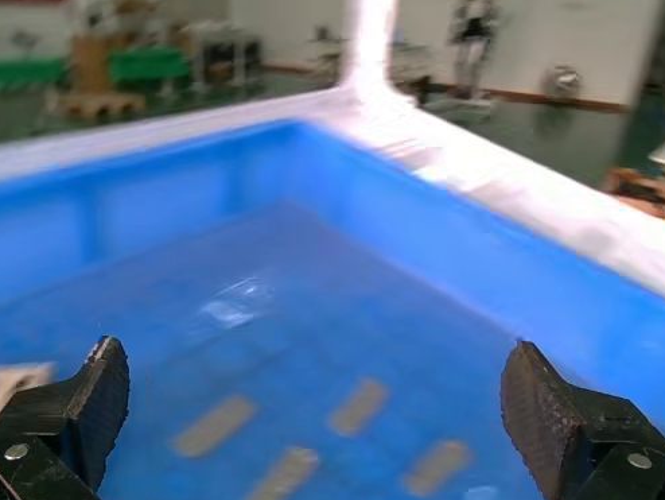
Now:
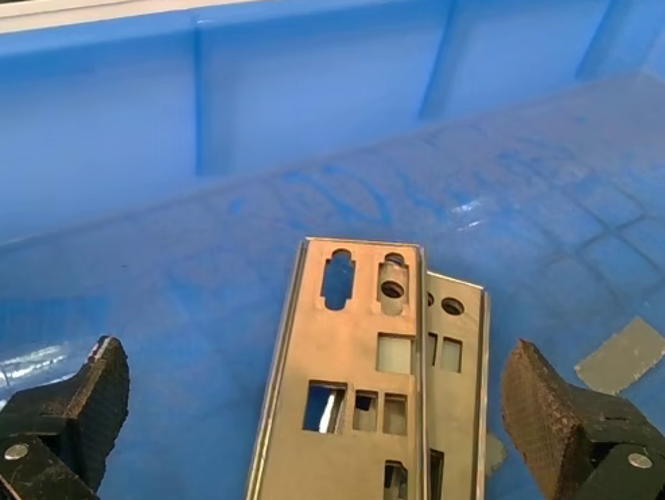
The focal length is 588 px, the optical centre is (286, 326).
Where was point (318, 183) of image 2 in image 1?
out of view
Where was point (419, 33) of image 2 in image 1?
[61, 197]
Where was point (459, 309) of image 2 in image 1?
hidden
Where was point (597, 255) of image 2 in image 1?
[214, 350]
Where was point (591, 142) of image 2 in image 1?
[233, 261]
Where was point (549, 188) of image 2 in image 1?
[189, 302]
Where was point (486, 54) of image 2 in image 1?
[133, 205]
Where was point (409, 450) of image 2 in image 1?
out of view
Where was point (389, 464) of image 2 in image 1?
out of view
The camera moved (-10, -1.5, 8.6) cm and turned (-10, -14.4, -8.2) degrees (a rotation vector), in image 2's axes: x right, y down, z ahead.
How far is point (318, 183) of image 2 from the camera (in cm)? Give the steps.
Same point in image 1: out of view, so can't triangulate
Depth ≈ 30.3 cm
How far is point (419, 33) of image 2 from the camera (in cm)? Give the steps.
Same point in image 1: (61, 197)
Lens distortion: small
Without the rotation = (61, 197) rotated by (10, 14.4, 8.2) degrees = (238, 74)
Parallax in x = 238 - 419 = -181 px
Pixels from centre = 238 - 286 = -48 px
Depth = (focal length × move right - pixels from centre × move ahead) / parallax = (588 × (-10) - (-48) × 8.6) / (-181) = (-5880 - (-412.8)) / (-181) = -5467.2 / (-181) = 30.2 cm
